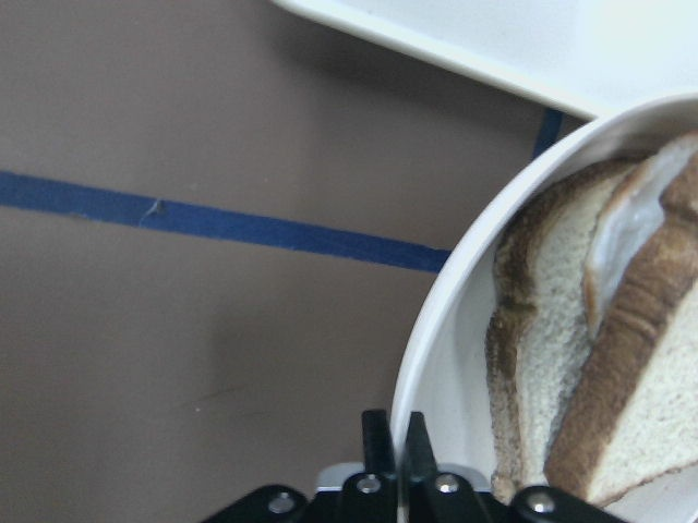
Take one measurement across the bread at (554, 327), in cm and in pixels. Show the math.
Real size ≈ 2.9 cm
Edge pixels: (494, 314), (587, 335)
Size in the image = √((587 - 494)² + (335 - 314)²) = 95 px
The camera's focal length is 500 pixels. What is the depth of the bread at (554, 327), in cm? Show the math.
Depth = focal length · real size / size in the image = 500 · 2.9 / 95 = 15.3 cm
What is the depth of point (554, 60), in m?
0.207
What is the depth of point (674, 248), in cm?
15.1
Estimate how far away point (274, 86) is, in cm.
17.4
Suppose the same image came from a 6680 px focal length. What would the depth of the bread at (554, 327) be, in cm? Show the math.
Depth = focal length · real size / size in the image = 6680 · 2.9 / 95 = 203.9 cm
